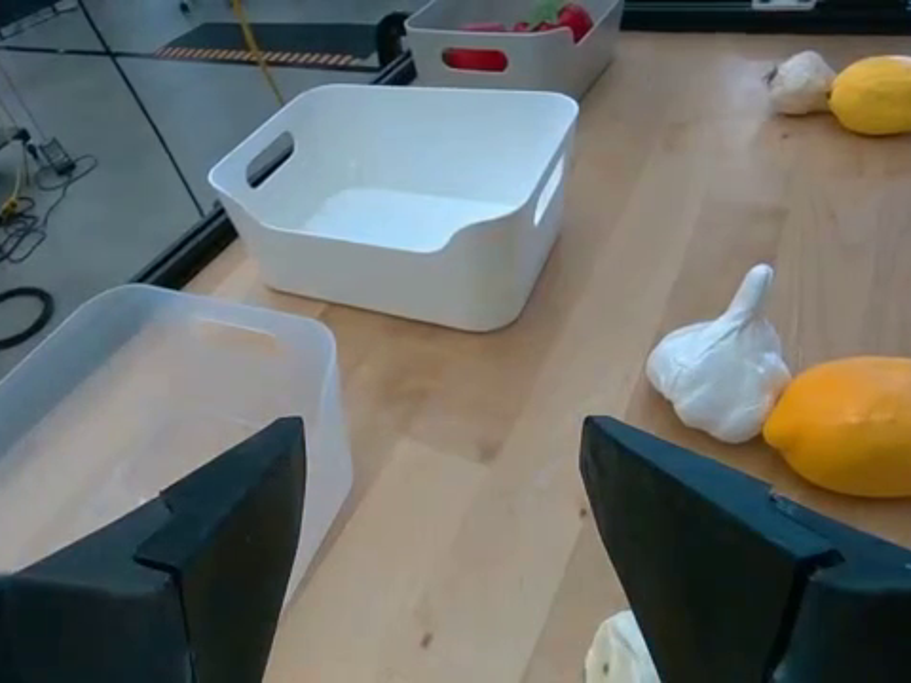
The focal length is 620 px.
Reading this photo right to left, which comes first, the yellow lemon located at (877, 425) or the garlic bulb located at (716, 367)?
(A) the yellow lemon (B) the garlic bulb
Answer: (A) the yellow lemon
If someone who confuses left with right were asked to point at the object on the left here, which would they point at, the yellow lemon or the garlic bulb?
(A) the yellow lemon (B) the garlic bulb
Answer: (A) the yellow lemon
